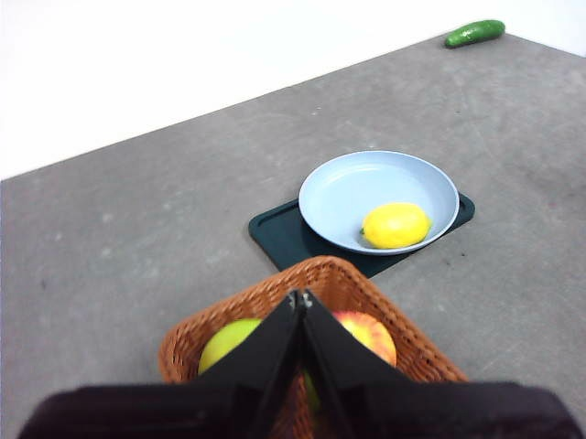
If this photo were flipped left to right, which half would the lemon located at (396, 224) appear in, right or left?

Left

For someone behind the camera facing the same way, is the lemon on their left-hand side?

No

